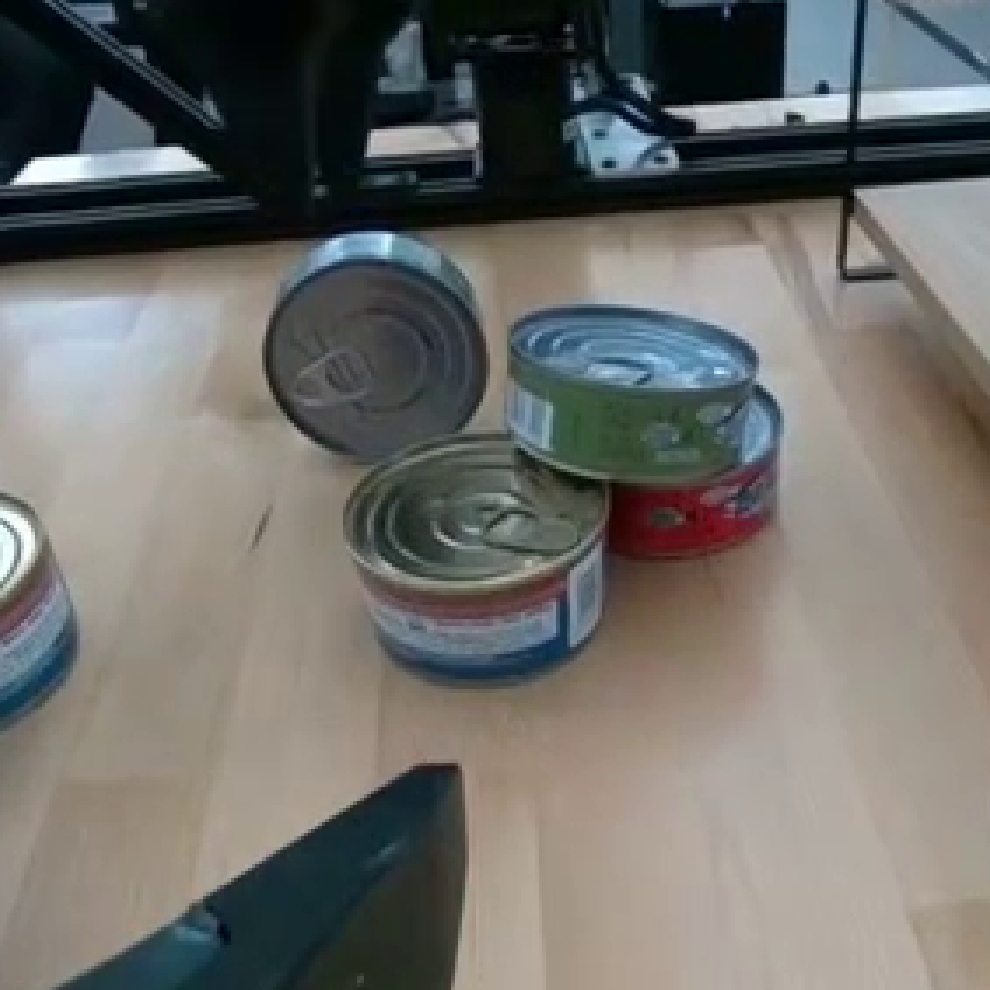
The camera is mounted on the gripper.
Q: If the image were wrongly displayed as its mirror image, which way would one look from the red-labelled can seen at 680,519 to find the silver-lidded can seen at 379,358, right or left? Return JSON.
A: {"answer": "right"}
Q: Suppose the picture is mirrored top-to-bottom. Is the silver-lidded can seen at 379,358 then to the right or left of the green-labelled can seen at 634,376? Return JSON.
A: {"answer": "left"}
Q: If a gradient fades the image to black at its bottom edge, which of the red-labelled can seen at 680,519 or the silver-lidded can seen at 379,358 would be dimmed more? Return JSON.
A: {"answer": "the red-labelled can"}
